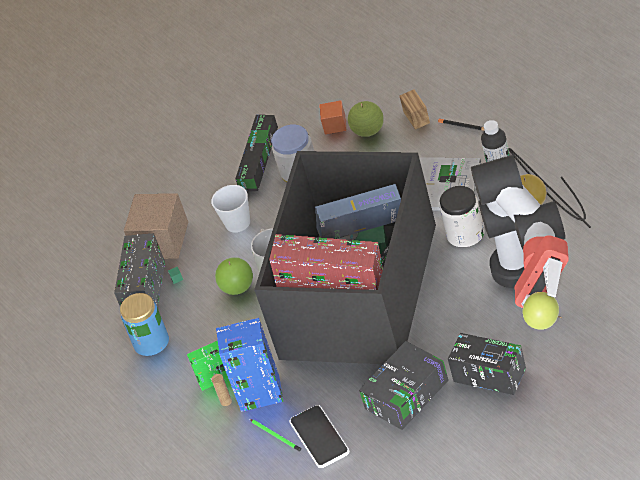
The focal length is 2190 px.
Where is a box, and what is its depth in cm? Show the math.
Location: (404, 385)
Edges: (376, 414), (431, 355)
Size in pixels = sqrt((431 - 376)**2 + (414 - 355)**2) = 81 px
Physical size ~ 15.9 cm
Distance = focal length * physical size / size in pixels = 2190 * 15.9 / 81 = 429.9 cm
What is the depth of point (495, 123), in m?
4.641
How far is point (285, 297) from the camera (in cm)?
431.3
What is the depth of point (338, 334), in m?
4.366
